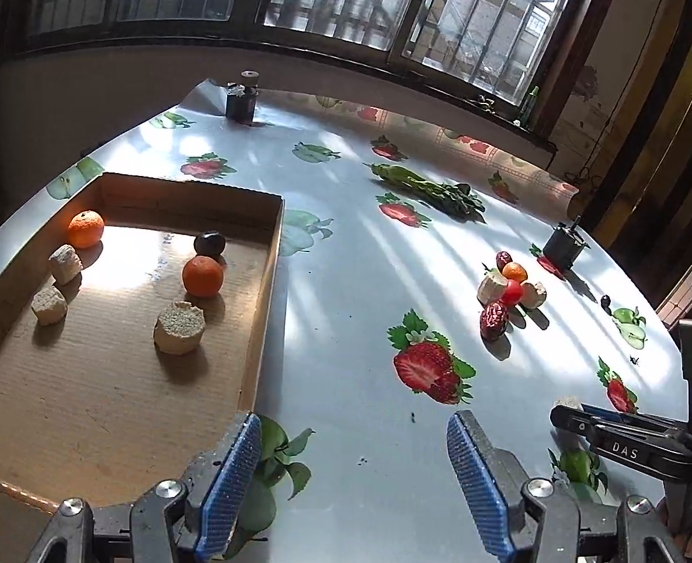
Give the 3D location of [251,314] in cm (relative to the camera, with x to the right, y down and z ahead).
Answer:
(-7.1, 2.4, 26.2)

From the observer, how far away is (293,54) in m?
1.11

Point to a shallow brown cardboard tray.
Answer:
(263, 301)

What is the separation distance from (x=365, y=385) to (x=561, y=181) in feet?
2.45

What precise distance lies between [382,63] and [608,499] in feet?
4.90

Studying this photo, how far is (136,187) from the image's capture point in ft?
1.02

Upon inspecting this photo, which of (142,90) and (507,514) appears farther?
(142,90)

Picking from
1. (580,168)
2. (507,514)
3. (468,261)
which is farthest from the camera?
(580,168)

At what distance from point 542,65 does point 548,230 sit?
1.07 meters

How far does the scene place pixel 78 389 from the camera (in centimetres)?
17.0

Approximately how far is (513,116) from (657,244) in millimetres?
875

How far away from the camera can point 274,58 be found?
44.15 inches

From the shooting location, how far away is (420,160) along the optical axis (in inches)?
27.62

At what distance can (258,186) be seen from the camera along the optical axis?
425 millimetres

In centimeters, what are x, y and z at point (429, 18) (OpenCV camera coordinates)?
(31.8, -106.5, 112.6)

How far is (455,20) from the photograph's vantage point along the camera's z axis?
112.2cm

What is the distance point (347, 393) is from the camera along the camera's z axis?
234mm

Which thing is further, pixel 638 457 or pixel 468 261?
pixel 468 261
